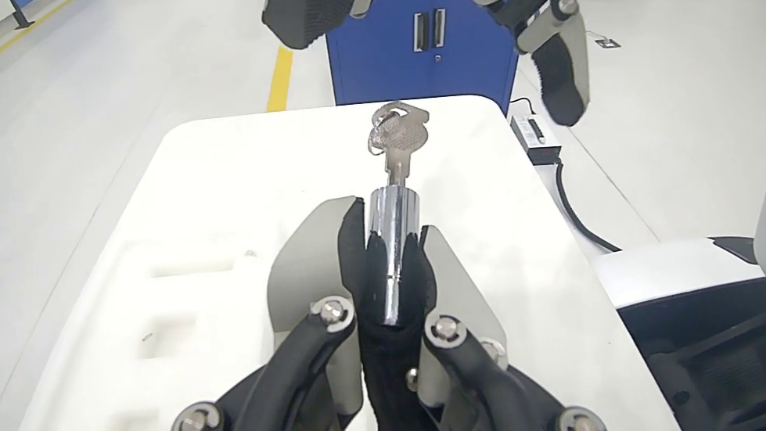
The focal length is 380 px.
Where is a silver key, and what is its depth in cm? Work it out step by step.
Position in the image: (399, 133)
Edges: (370, 133), (415, 150)
Span in pixels = √((415 − 370)² + (150 − 133)²) = 48 px
Physical span ≈ 1.9 cm
Distance = focal length × physical span / span in pixels = 380 × 1.9 / 48 = 15.0 cm
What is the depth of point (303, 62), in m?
2.233
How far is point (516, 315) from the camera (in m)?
0.386
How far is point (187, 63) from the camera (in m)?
2.314
